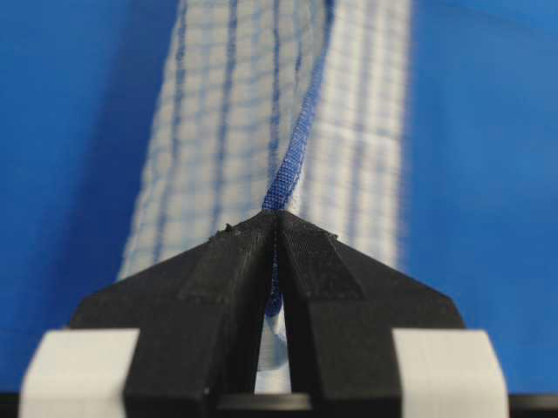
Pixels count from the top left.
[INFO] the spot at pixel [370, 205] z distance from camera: 29.9 cm
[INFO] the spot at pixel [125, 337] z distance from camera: 7.6 cm
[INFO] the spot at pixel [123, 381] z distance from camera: 6.8 cm
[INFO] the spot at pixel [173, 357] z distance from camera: 7.3 cm
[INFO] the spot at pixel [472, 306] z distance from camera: 29.0 cm
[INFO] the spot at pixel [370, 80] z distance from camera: 33.1 cm
